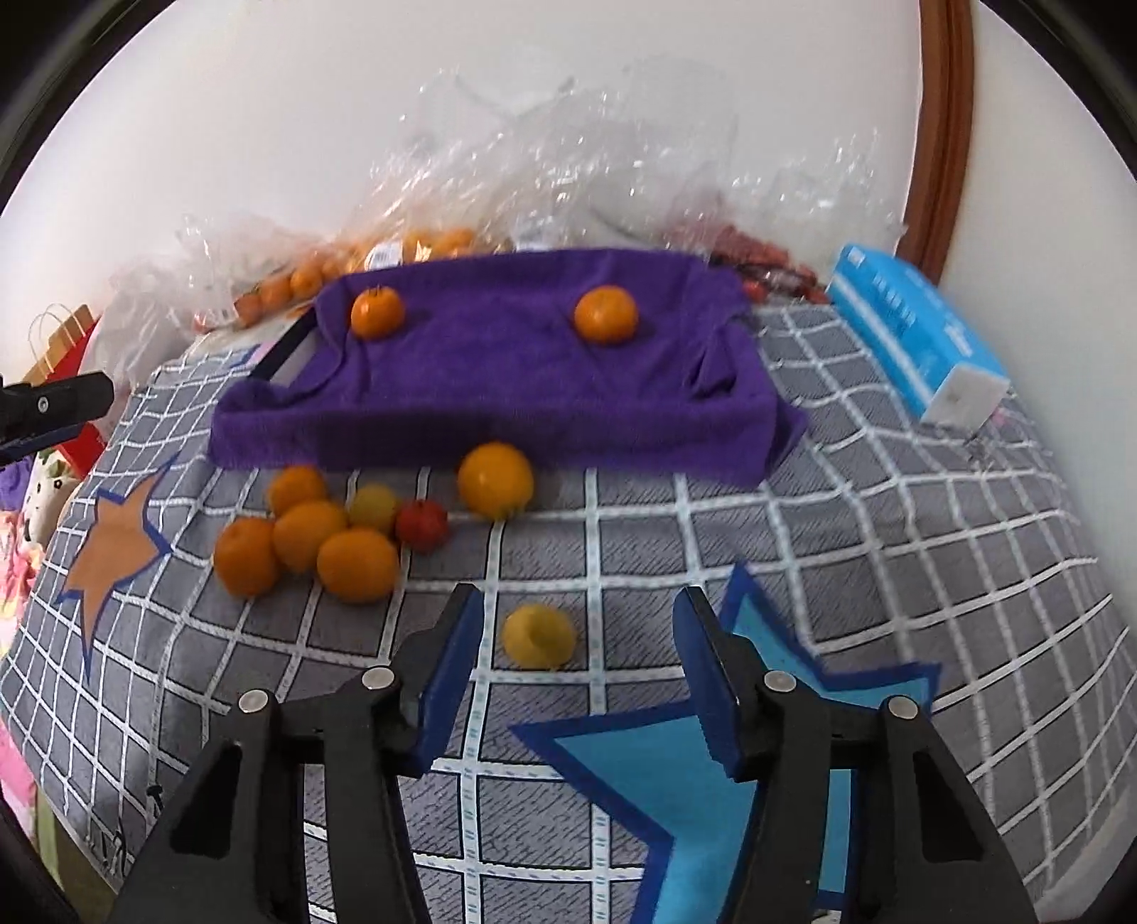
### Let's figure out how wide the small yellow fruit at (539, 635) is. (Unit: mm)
29

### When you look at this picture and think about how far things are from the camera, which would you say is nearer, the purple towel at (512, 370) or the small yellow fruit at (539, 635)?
small yellow fruit

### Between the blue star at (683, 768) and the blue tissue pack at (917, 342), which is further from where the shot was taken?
blue tissue pack

